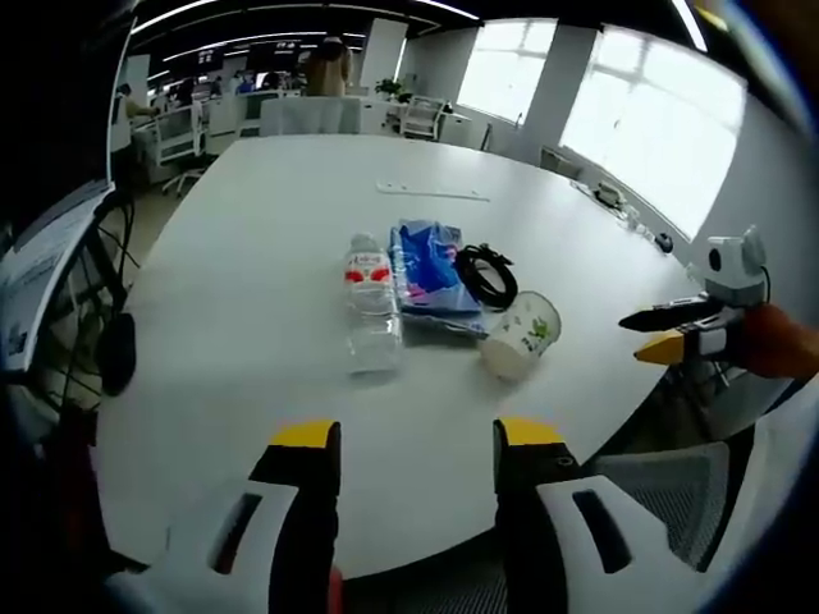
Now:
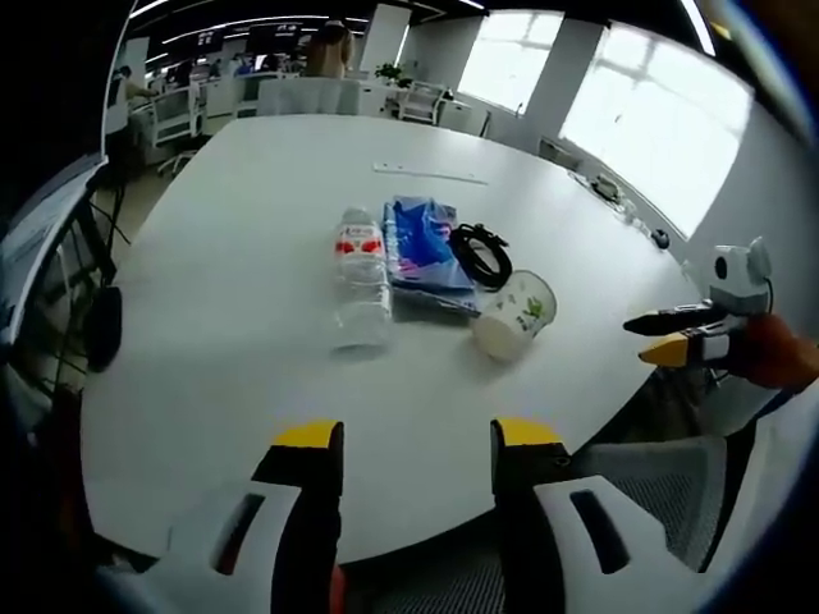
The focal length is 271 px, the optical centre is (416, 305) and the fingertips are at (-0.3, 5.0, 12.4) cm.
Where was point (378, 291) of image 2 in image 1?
[388, 319]
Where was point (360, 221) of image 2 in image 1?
[368, 249]
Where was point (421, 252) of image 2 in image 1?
[428, 277]
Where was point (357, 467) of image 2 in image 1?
[366, 485]
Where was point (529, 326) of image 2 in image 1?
[534, 347]
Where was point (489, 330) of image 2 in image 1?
[496, 352]
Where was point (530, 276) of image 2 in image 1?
[535, 297]
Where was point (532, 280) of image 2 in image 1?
[538, 301]
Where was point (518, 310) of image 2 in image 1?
[524, 331]
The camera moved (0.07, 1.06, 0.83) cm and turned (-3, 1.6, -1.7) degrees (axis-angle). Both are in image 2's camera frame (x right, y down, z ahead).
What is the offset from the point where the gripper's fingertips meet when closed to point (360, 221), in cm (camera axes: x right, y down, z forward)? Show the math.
Match in image 1: (368, 249)
Lens distortion: too large to triangulate
Depth ≈ 26.5 cm
Right of the camera ≈ -5.8 cm
Down from the camera ≈ -8.6 cm
Offset = (right, down, depth) - fingertips = (-5.8, -8.6, 26.5) - (-0.3, 5.0, 12.4) = (-5.5, -13.6, 14.1) cm
Is that point where the fingertips would close? no
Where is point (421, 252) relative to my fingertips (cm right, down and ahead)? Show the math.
Match in image 1: (428, 277)
Lens distortion: too large to triangulate
Depth ≈ 29.8 cm
Right of the camera = (x - centre x) · depth / focal length = (421 - 416) · 29.8 / 271 = 0.5 cm
Down from the camera = (y - centre y) · depth / focal length = (252 - 305) · 29.8 / 271 = -5.8 cm
Offset = (right, down, depth) - fingertips = (0.5, -5.8, 29.8) - (-0.3, 5.0, 12.4) = (0.8, -10.8, 17.4) cm
Is that point where the fingertips would close? no
